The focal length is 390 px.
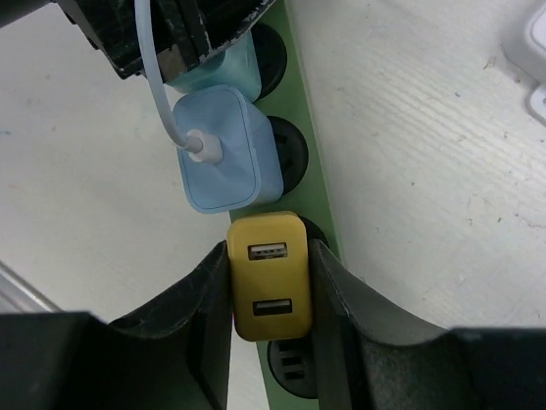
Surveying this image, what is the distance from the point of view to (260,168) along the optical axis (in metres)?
0.140

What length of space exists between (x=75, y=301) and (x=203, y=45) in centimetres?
22.0

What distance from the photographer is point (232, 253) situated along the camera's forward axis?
0.412 feet

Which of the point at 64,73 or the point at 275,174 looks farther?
the point at 64,73

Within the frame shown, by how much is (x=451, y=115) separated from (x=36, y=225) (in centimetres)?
26.3

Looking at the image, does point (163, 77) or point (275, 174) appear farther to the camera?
point (275, 174)

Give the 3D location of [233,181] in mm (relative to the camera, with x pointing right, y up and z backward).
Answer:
(-14, 8, -140)

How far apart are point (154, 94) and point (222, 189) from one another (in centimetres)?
4.7

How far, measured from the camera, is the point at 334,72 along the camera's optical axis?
0.653 feet

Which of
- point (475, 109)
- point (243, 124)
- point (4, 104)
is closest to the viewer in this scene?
point (243, 124)

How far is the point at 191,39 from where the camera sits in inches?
4.04

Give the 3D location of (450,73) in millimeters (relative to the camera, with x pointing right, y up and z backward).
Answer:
(87, 65, -187)

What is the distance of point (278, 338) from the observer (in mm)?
125

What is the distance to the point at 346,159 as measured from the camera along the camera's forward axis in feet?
0.670

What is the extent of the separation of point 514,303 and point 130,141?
0.755ft

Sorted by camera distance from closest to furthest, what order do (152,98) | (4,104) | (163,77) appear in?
1. (163,77)
2. (152,98)
3. (4,104)

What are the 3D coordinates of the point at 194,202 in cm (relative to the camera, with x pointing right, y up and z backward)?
(-2.9, 0.1, -14.4)

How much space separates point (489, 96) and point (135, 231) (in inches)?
8.28

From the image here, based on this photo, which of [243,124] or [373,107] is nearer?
[243,124]

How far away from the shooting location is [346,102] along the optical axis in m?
0.200

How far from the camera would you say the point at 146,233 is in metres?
0.239

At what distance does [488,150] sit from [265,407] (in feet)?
0.606

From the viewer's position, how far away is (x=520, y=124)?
7.19 inches
